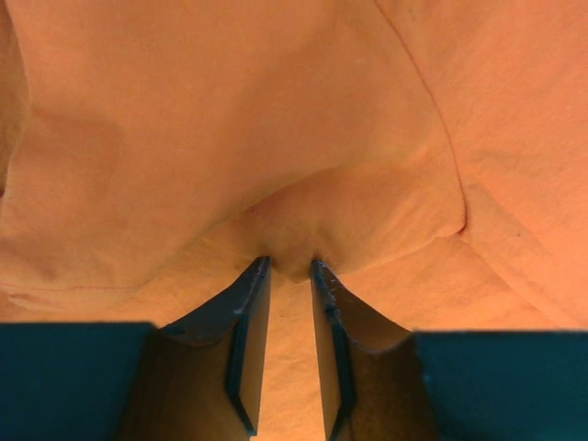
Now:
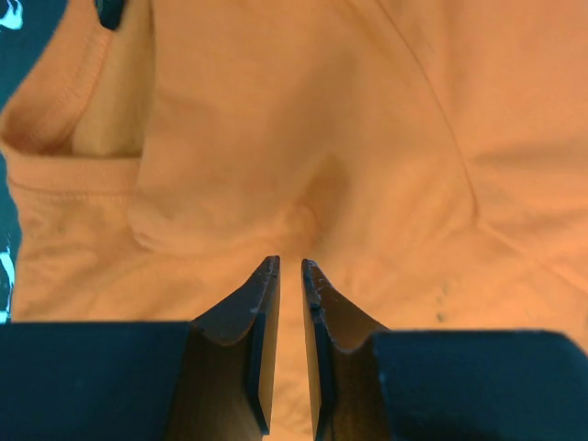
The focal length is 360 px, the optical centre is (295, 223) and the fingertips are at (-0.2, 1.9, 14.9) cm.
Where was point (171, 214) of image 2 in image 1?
[53, 269]
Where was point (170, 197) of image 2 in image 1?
[53, 248]
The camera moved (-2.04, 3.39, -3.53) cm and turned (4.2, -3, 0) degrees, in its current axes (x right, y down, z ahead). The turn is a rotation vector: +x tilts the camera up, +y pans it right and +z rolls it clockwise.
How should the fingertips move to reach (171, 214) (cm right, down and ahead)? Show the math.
In image 1: (53, 269)
Lens distortion: small
Corrected for the turn = (53, 269) rotated by (-4.2, 3, 0) degrees = (77, 294)
Disparity in x = 77 − 171 = -94 px
Pixels from centre = 77 − 295 = -218 px
Depth = (focal length × move right − pixels from centre × move ahead) / disparity = (360 × (-2.04) − (-218) × (-3.53)) / (-94) = (-734.4 − 769.54) / (-94) = -1503.94 / (-94) = 16.0 cm
Right of the camera = (x − centre x) × depth / focal length = (171 − 295) × 16.0 / 360 = -5.5 cm
Down from the camera = (y − centre y) × depth / focal length = (214 − 223) × 16.0 / 360 = -0.4 cm
From the fingertips = (right, down, depth) − fingertips = (-5.5, -0.4, 16.0) − (-0.2, 1.9, 14.9) = (-5.3, -2.3, 1.1) cm
Between the fingers? no
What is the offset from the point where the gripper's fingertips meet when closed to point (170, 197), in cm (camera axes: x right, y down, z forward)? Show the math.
In image 1: (53, 248)
Lens distortion: small
Corrected for the turn = (53, 248) rotated by (-4.2, 3, 0) degrees = (78, 273)
Disparity in x = 78 − 170 = -92 px
Pixels from centre = 78 − 295 = -217 px
Depth = (focal length × move right − pixels from centre × move ahead) / disparity = (360 × (-2.04) − (-217) × (-3.53)) / (-92) = (-734.4 − 766.01) / (-92) = -1500.41 / (-92) = 16.3 cm
Right of the camera = (x − centre x) × depth / focal length = (170 − 295) × 16.3 / 360 = -5.7 cm
Down from the camera = (y − centre y) × depth / focal length = (197 − 223) × 16.3 / 360 = -1.2 cm
From the fingertips = (right, down, depth) − fingertips = (-5.7, -1.2, 16.3) − (-0.2, 1.9, 14.9) = (-5.5, -3.1, 1.4) cm
Between the fingers? no
